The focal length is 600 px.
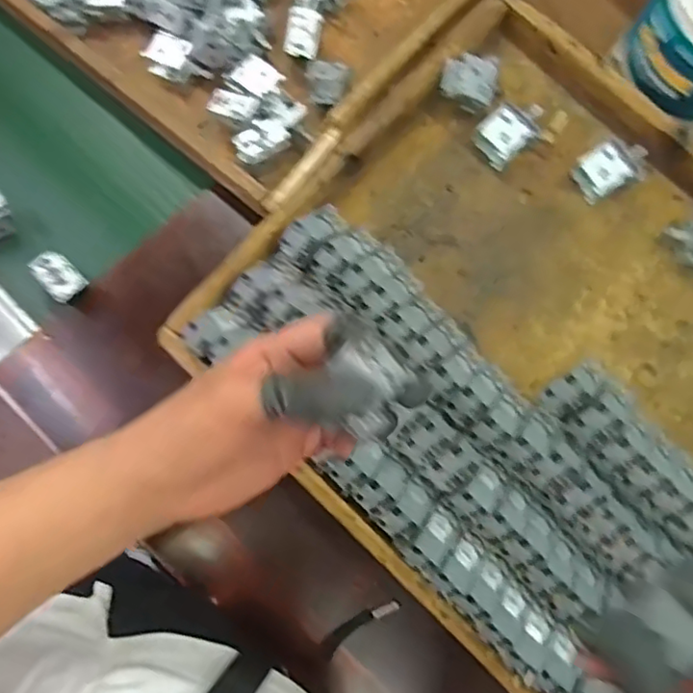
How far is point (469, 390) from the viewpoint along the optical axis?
0.426 m

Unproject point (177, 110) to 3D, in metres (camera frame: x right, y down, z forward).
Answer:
(-0.147, -0.205, 0.520)

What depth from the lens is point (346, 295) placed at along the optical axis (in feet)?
1.505

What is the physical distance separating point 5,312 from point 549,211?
0.455 m

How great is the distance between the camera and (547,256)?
486 mm

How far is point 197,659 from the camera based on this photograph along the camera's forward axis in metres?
0.370

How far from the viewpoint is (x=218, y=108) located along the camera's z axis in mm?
500

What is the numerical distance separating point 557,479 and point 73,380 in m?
0.387

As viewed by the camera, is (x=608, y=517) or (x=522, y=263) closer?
(x=608, y=517)

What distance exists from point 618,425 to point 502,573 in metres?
0.134

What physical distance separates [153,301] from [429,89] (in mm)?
296

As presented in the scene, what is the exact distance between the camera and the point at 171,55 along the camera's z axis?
1.740 feet

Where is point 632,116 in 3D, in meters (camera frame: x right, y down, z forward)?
(0.222, -0.178, 0.464)

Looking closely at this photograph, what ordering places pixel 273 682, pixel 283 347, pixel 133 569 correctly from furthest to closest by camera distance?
pixel 133 569 → pixel 273 682 → pixel 283 347

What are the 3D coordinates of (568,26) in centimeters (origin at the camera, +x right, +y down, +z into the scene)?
(20.5, -29.6, 55.4)

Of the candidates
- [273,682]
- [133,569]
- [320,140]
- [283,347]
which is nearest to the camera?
[283,347]

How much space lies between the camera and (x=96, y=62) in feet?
1.706

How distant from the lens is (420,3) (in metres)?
0.547

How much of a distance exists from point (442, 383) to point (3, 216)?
0.375 meters

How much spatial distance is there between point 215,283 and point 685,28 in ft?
1.271

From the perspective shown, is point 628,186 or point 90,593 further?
point 628,186

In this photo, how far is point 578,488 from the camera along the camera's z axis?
0.410 m

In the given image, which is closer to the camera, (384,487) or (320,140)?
(384,487)
